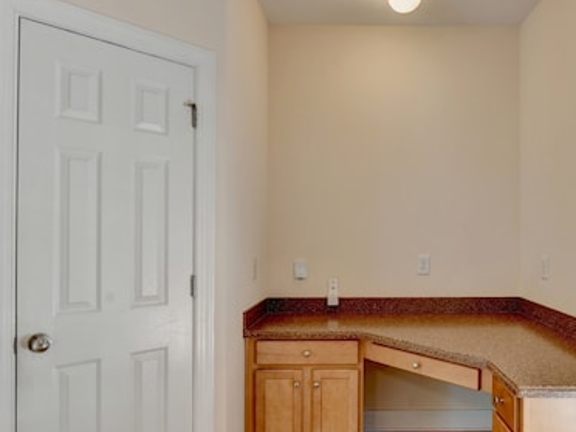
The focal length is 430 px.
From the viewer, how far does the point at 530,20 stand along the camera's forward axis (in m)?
2.54

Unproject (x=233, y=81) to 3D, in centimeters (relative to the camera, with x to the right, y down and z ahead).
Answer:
(-26, -66, 213)

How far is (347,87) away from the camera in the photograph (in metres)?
2.82

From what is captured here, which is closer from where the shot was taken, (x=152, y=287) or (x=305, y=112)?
(x=152, y=287)

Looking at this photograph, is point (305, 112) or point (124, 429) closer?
point (124, 429)

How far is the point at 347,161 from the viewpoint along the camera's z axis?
281 cm

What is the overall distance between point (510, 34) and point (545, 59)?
18.9 inches

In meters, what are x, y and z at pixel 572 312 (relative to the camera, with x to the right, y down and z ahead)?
(1.42, 0.48, 1.98)

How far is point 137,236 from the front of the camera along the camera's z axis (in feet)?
5.89

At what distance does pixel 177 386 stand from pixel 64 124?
1.14m

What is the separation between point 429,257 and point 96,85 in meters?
2.09

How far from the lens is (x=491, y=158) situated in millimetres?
2696

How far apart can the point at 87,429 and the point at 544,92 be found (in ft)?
9.15

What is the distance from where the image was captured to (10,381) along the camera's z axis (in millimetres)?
1525

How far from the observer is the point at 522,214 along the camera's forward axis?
263cm

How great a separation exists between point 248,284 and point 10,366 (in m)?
1.15

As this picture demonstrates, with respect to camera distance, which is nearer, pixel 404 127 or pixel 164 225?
pixel 164 225

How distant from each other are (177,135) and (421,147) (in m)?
1.62

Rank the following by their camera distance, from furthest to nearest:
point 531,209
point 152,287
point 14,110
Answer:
1. point 531,209
2. point 152,287
3. point 14,110

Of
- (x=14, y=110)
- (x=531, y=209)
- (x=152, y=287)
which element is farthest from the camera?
(x=531, y=209)

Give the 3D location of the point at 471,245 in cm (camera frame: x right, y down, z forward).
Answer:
(122, 20, 269)

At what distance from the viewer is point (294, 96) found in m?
2.86

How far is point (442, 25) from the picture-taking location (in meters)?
2.74
